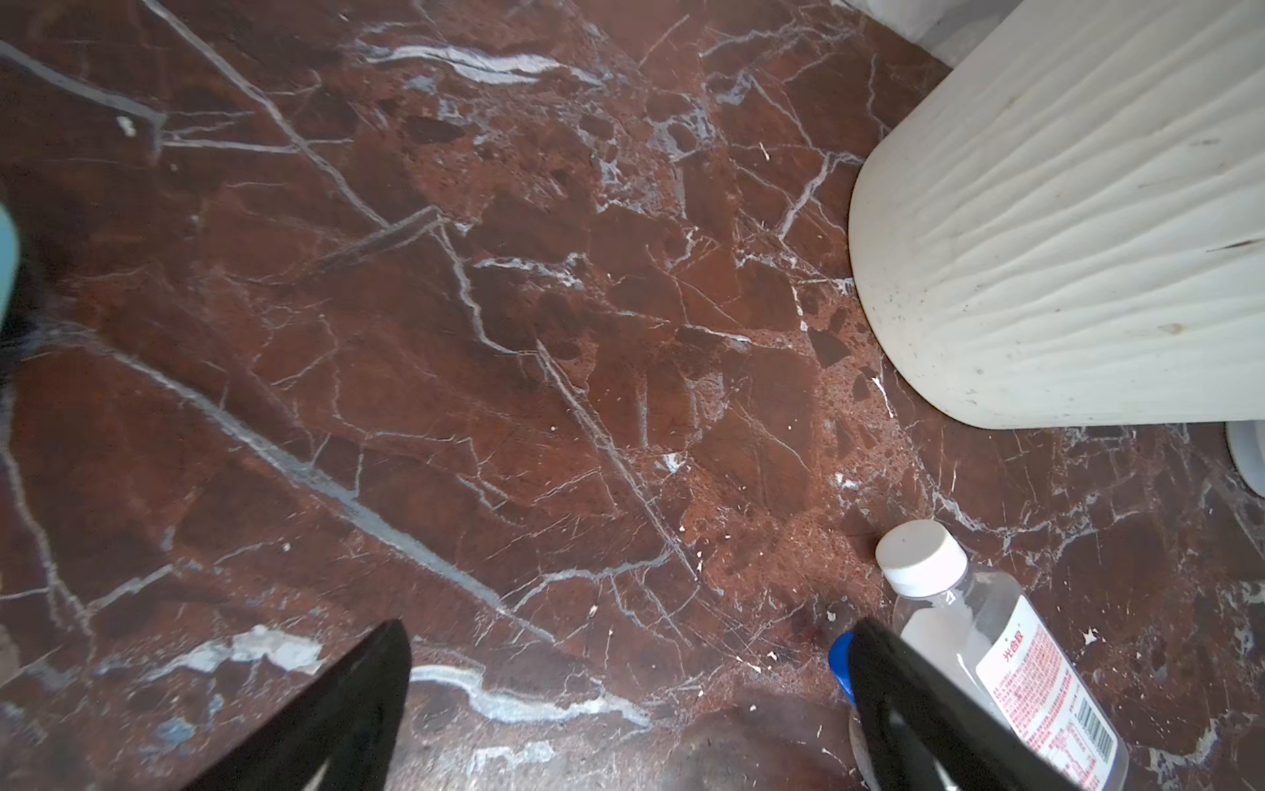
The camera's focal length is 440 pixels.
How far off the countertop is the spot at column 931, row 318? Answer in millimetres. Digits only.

42

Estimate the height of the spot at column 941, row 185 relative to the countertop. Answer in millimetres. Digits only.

68

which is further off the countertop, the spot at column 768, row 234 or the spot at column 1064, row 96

spot at column 1064, row 96

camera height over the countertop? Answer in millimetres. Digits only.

222

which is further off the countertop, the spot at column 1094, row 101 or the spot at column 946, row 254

spot at column 1094, row 101

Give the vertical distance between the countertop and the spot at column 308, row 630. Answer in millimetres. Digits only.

0

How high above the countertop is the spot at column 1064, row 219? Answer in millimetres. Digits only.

114

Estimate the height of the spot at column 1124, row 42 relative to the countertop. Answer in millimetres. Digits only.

144

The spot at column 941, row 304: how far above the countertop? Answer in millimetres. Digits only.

51

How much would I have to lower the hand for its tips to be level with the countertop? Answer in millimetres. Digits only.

125

